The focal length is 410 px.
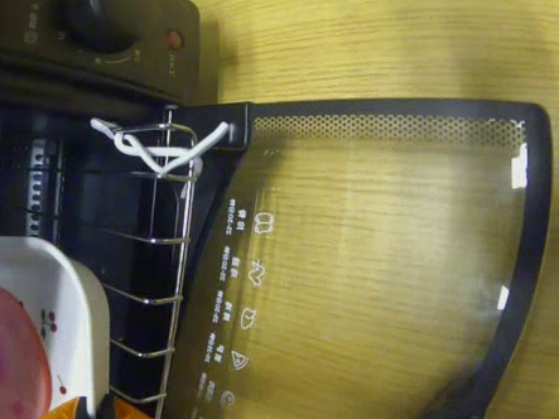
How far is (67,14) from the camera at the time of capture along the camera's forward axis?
4.56 inches

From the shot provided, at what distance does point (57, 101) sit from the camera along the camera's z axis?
128 mm

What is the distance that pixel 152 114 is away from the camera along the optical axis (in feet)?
0.569

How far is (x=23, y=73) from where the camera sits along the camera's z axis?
11.1 centimetres

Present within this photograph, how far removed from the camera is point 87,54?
0.129m
